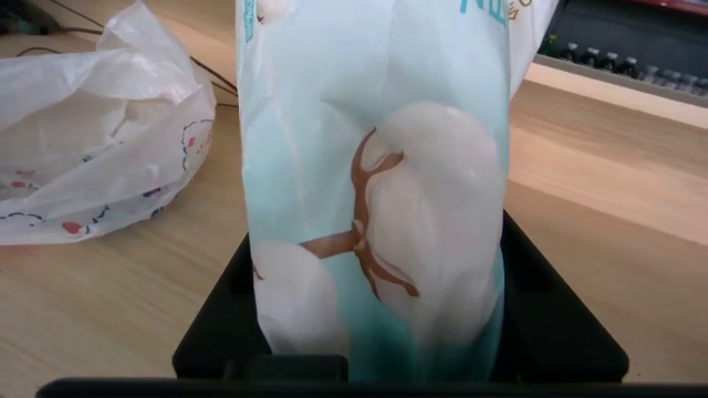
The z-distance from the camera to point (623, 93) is 14.2 inches.
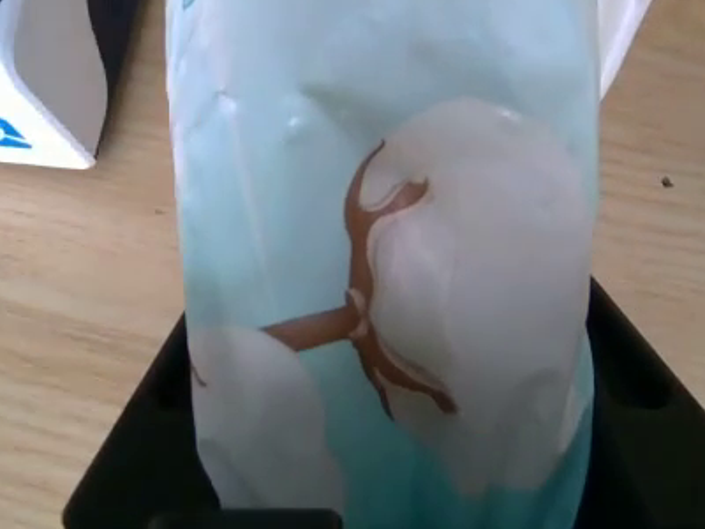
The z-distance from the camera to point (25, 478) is 7.0 inches.
